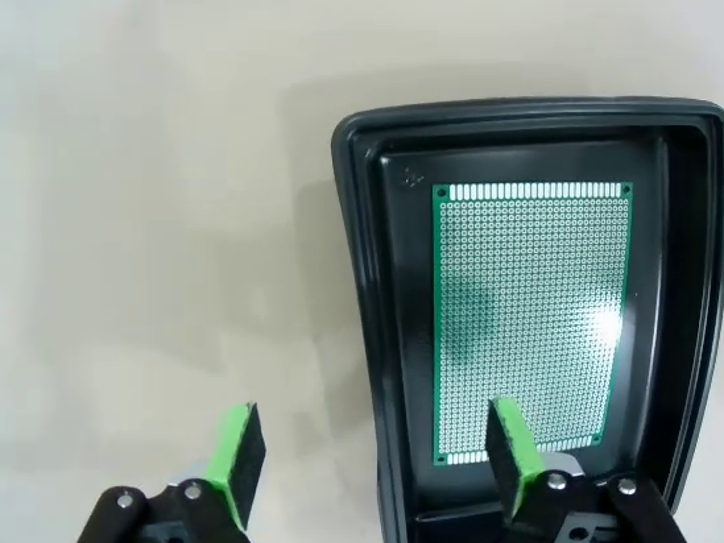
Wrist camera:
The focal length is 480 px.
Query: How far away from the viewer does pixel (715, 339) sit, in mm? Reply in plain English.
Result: 147 millimeters or so.
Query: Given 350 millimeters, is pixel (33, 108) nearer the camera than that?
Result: yes
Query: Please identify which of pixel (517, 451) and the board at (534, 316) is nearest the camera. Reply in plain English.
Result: It looks like pixel (517, 451) is nearer.
